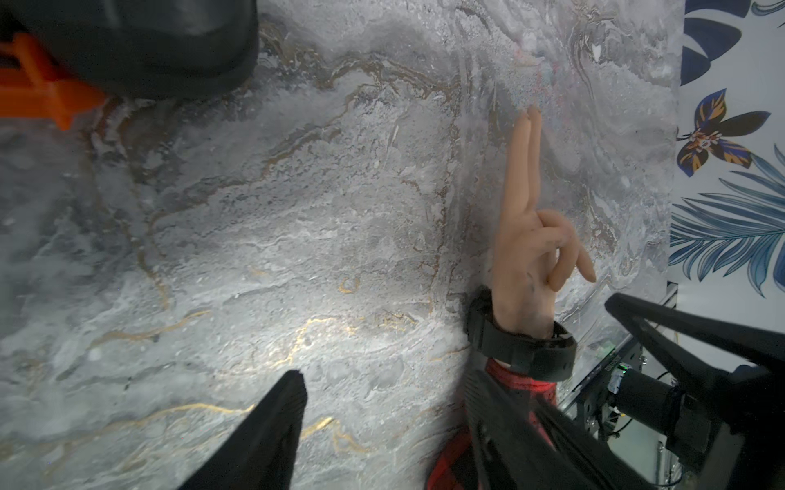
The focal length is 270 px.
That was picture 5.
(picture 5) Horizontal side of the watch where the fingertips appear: left
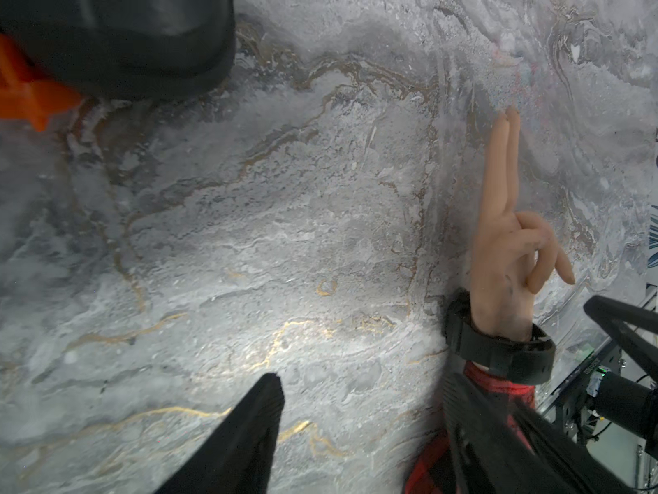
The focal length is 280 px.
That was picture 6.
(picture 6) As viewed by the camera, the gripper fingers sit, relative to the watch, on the left.
